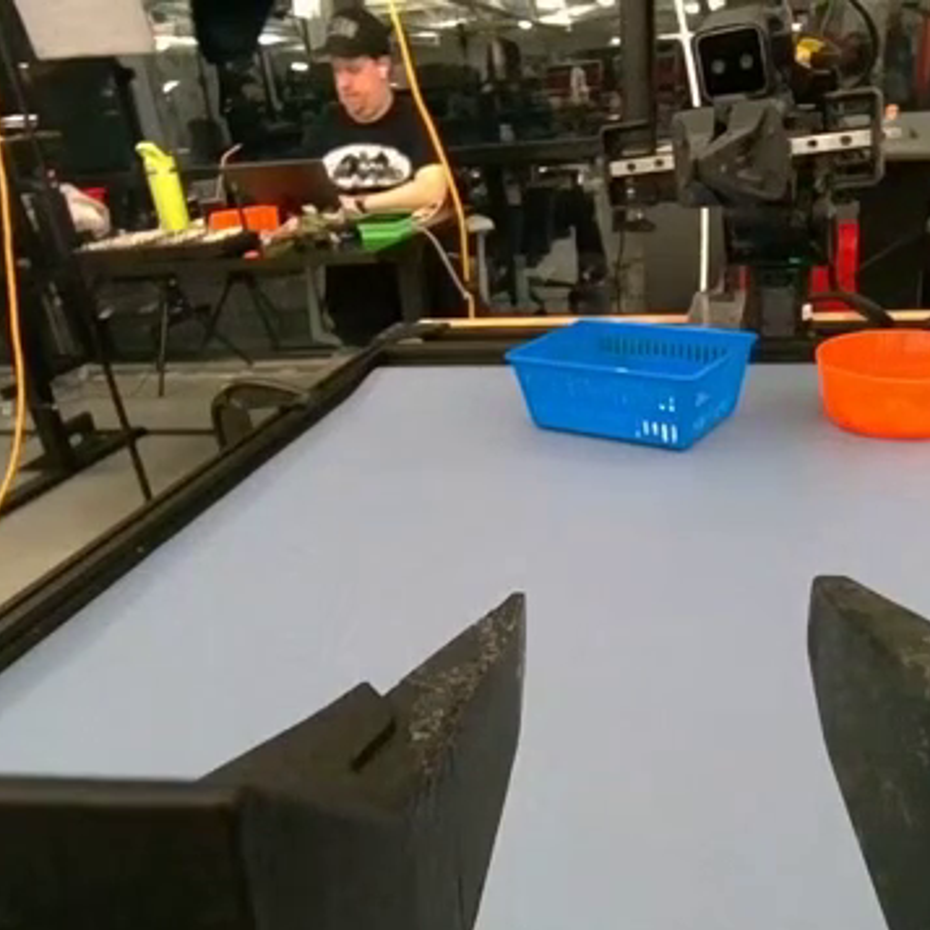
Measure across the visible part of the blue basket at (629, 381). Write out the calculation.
Real span ≈ 16.0 cm
Edge pixels: (517, 375), (738, 392)
Span in pixels = √((738 − 517)² + (392 − 375)²) = 222 px
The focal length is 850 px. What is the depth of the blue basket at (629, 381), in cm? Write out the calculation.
Depth = focal length × real span ÷ span in pixels = 850 × 16.0 ÷ 222 = 61.3 cm
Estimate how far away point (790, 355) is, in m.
0.717
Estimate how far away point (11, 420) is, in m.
3.107
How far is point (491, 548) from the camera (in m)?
0.465
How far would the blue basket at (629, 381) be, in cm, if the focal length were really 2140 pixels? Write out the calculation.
Depth = focal length × real span ÷ span in pixels = 2140 × 16.0 ÷ 222 = 154.2 cm
